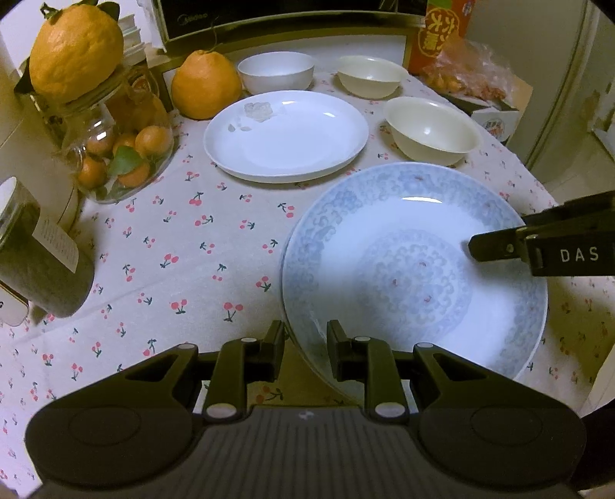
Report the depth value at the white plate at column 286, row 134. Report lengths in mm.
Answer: Estimated at 302 millimeters.
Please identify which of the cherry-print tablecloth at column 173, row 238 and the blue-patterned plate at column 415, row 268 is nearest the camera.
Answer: It looks like the blue-patterned plate is nearer.
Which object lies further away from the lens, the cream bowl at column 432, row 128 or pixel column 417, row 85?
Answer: Pixel column 417, row 85 is the farther one.
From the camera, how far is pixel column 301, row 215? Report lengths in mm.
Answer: 241 millimeters, roughly.
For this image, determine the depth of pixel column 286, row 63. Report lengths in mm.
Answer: It's about 366 millimeters away.
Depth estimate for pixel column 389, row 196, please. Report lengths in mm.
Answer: It's about 204 millimeters away.
